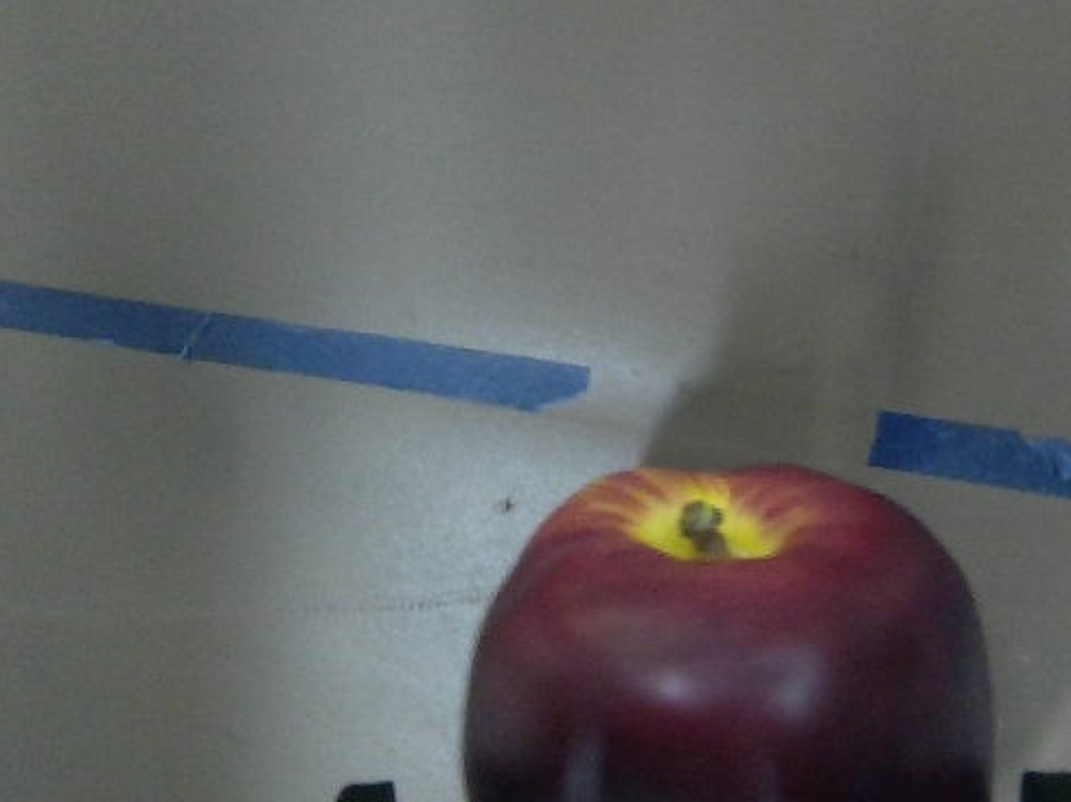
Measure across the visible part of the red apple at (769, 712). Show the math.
Real size: about 7.7 cm
Edges: (467, 712), (988, 712)
Apparent size = 988 - 467 = 521 px
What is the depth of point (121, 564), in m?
0.221
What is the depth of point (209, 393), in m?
0.204
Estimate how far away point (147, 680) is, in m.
0.227
